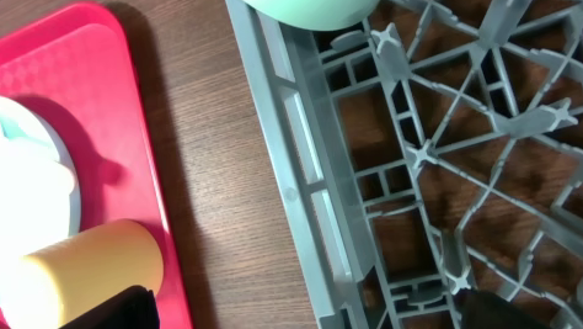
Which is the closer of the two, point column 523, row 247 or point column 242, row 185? Should be point column 523, row 247.
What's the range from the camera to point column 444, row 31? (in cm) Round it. Maybe 23 cm.
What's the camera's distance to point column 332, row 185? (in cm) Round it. Approximately 21 cm.
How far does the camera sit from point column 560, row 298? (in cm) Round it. The camera is 21 cm from point column 560, row 298.
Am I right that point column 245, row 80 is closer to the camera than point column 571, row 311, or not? no
